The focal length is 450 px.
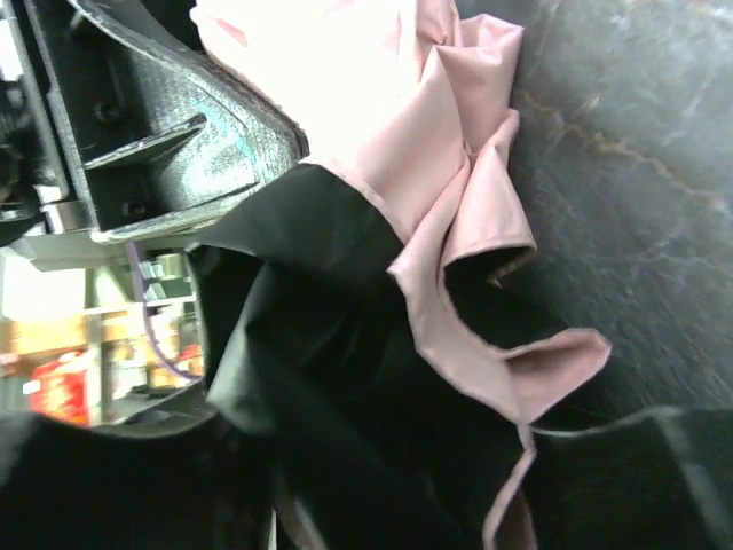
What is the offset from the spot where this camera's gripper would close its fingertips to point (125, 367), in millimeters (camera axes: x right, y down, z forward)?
(-1115, 405, 1932)

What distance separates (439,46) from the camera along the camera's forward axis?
0.086 m

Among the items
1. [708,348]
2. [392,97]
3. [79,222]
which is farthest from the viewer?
[79,222]

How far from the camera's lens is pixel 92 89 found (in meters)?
0.132

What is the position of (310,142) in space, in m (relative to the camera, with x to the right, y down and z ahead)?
(-0.012, -0.029, 0.098)

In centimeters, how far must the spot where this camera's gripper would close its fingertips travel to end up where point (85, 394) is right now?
229.0

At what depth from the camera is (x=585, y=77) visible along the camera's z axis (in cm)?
8.2

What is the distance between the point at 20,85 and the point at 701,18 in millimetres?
178

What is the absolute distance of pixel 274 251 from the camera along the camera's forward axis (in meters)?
0.068

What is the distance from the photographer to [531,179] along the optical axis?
100mm

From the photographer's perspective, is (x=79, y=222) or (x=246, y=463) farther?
(x=79, y=222)

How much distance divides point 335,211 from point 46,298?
2599 millimetres

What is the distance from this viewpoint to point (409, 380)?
0.076 meters

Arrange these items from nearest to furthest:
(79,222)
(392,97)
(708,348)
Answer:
(708,348) → (392,97) → (79,222)

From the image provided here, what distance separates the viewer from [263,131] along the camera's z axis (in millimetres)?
100

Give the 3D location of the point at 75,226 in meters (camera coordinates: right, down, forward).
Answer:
(-0.090, -0.016, 0.139)

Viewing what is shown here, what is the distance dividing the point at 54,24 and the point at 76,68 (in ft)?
0.039

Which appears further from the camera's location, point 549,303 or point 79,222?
point 79,222

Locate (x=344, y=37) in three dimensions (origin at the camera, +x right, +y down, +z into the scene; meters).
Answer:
(-0.004, -0.049, 0.092)

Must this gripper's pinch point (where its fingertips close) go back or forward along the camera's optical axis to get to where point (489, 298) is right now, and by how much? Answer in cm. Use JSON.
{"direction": "back", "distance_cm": 6.3}

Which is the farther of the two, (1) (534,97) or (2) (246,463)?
(1) (534,97)

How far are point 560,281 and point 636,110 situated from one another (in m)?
0.036

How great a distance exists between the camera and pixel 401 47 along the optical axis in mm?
86

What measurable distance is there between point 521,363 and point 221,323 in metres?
0.052

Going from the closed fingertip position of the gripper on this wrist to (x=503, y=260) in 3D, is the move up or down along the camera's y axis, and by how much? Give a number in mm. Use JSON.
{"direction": "up", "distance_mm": 21}

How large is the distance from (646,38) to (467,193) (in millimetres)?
36

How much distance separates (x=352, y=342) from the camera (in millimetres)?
75
